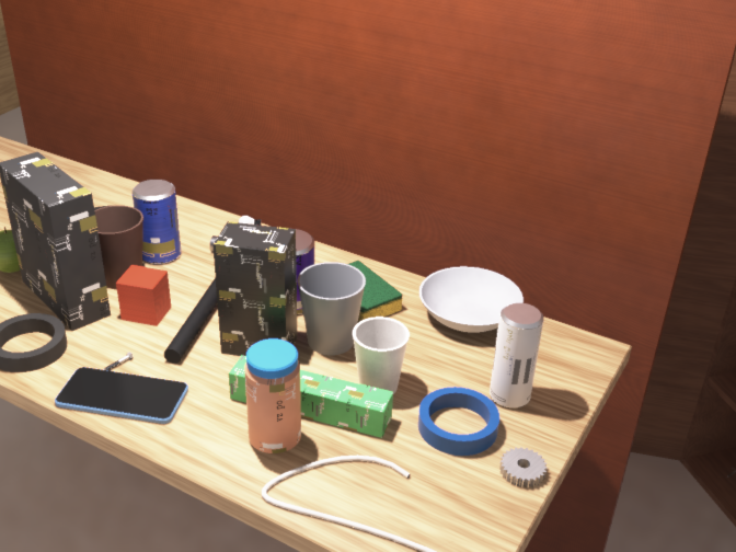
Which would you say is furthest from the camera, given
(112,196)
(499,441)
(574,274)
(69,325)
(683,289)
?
(683,289)

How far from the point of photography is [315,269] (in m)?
1.232

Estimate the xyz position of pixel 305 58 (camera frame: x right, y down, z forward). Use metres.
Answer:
(-0.110, -0.380, 1.552)

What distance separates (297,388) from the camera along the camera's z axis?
1028 millimetres

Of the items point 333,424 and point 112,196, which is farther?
point 112,196

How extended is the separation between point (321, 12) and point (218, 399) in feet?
2.308

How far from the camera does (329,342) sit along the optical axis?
1212 millimetres

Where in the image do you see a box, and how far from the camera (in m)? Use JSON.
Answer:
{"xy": [255, 285], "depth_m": 1.150}

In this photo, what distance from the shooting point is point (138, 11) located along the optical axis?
1.698 metres

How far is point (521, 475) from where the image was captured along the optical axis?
40.62 inches

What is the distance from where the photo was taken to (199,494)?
1.032 m

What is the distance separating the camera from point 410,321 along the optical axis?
4.270 feet

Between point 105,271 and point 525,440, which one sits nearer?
point 525,440

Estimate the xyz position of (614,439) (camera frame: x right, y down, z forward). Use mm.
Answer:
(440, 292, 1598)

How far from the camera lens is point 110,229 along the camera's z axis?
135.9 cm

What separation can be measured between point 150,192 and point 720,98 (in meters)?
0.833

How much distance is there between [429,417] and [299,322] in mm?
285

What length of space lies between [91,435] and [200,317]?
0.779 ft

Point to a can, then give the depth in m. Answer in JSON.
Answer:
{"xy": [158, 220], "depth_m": 1.362}

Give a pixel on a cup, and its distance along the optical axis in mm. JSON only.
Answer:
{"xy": [122, 243], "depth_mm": 1295}

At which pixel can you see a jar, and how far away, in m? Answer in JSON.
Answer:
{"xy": [273, 395], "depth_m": 1.009}
